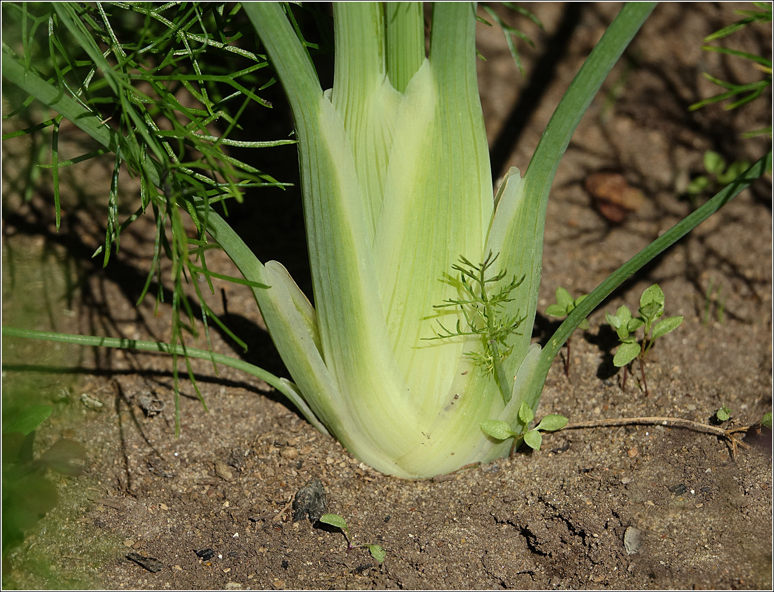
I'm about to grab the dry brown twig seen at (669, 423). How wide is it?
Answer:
0.003 metres
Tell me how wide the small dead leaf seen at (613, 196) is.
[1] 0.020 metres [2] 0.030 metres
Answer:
1
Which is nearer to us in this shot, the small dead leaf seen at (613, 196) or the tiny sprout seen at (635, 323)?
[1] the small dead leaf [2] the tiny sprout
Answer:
2
